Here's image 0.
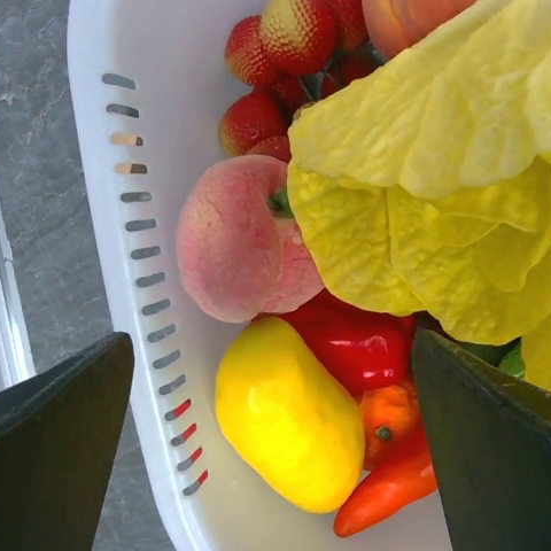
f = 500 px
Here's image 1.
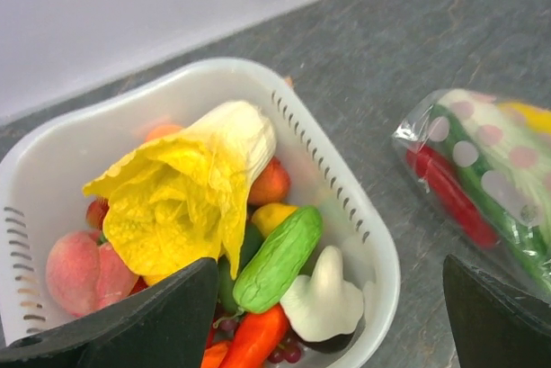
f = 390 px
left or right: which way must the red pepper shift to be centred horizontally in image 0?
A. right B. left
B.

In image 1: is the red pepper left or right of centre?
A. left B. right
B.

